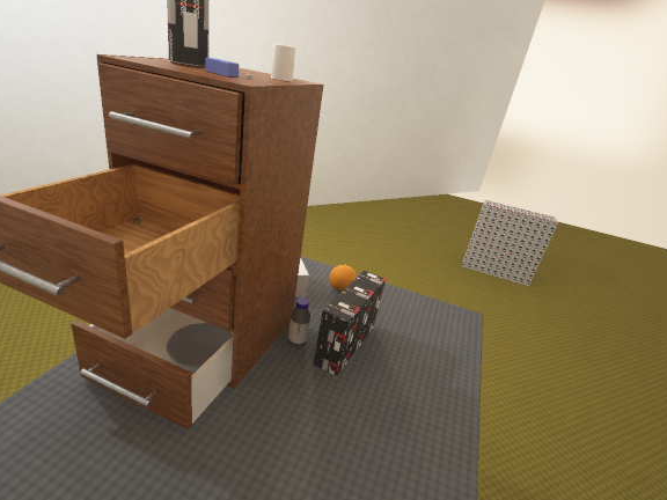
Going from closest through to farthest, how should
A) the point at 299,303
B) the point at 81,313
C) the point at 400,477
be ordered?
the point at 81,313 → the point at 400,477 → the point at 299,303

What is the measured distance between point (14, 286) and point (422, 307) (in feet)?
3.236

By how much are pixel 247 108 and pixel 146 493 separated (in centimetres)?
60.7

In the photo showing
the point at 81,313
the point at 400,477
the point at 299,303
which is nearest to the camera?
the point at 81,313

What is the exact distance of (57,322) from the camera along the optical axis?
1.992m

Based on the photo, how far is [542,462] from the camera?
1710 mm

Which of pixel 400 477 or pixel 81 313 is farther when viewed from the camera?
pixel 400 477

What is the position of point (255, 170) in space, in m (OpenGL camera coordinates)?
(-0.125, 0.126, -0.627)

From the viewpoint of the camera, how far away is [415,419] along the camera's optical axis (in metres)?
0.813

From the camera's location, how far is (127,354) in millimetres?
675

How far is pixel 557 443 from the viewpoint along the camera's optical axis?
5.952 feet

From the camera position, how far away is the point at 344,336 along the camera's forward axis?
837 millimetres

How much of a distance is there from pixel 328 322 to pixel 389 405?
8.70 inches

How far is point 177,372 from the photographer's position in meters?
0.643

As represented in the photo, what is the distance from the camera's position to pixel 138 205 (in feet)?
2.492

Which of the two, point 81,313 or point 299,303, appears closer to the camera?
point 81,313

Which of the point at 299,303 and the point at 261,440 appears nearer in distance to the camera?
the point at 261,440

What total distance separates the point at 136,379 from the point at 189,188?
35.6 cm

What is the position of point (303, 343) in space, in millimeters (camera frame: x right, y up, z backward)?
(-73, -228, -952)

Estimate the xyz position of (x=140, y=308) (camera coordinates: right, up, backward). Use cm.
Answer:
(-24.3, -7.4, -48.9)

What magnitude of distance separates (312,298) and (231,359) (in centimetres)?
40.2

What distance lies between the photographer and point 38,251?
0.471 meters

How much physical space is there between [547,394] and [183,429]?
2.039m
